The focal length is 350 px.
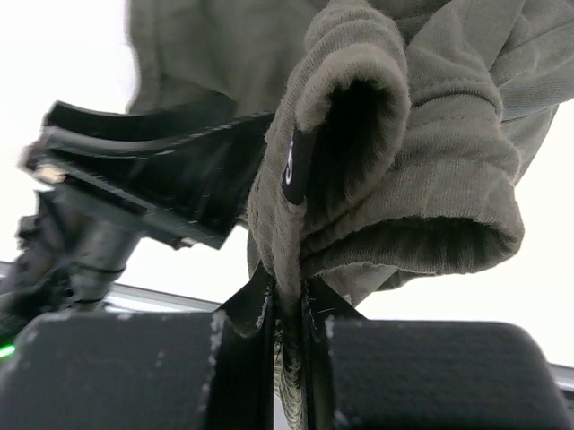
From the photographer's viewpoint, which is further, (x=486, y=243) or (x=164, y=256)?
(x=164, y=256)

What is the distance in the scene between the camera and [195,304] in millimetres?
430

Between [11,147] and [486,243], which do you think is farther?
[11,147]

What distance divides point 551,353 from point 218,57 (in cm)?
45.0

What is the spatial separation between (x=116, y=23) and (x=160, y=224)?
18.3 cm

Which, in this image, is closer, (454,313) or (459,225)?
(459,225)

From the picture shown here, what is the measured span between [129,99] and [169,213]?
16.8cm

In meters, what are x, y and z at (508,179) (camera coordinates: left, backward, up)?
(-0.076, -0.119, 0.008)

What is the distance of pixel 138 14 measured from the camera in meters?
0.23

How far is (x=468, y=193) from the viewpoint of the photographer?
112 millimetres

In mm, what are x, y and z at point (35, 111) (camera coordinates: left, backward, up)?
(242, -326, 87)

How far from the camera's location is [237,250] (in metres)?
0.37

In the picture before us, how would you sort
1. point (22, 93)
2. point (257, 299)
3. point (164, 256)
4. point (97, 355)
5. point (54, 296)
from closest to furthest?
point (97, 355) < point (257, 299) < point (54, 296) < point (22, 93) < point (164, 256)

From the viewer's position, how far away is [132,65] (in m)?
0.29

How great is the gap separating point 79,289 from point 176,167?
0.11m

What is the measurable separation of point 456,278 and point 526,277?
2.49 inches

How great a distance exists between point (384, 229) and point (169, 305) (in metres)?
0.37

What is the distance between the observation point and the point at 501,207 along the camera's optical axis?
0.11m

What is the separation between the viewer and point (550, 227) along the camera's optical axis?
0.969 ft

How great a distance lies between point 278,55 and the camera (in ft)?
0.76

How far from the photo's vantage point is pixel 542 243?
0.999 feet

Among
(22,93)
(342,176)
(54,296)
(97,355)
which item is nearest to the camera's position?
(97,355)

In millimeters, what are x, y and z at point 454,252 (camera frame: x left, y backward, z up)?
(-63, -132, -19)
